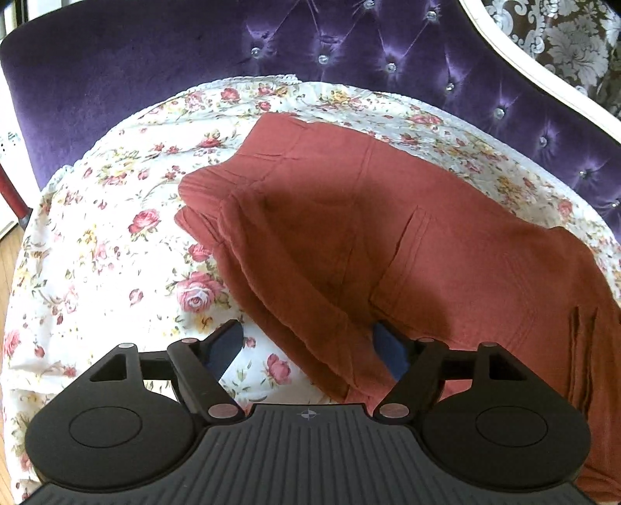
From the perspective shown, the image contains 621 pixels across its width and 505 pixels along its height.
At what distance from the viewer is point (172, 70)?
0.921 ft

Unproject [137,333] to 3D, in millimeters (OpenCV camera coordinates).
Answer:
(-106, 46, 152)

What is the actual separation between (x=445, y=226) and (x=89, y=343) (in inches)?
10.78

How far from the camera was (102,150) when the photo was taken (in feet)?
0.778

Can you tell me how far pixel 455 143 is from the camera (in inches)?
13.23

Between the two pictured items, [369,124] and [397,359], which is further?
[369,124]

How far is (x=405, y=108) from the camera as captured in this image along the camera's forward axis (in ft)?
1.188

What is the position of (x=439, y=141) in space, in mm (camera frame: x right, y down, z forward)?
(173, -154, 329)

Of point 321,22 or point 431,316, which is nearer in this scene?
point 431,316

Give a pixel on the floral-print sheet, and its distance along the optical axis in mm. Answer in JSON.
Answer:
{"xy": [96, 240], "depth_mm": 184}

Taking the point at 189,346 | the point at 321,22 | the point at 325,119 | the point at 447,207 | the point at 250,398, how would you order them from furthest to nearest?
the point at 321,22, the point at 325,119, the point at 447,207, the point at 250,398, the point at 189,346

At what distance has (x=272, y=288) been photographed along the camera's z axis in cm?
14.6

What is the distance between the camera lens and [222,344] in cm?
10.9

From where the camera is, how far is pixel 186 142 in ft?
0.801

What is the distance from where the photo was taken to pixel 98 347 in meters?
0.146

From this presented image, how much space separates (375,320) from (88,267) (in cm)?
21.1

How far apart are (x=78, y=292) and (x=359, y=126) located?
1.081 feet

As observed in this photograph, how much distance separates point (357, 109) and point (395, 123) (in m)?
0.055
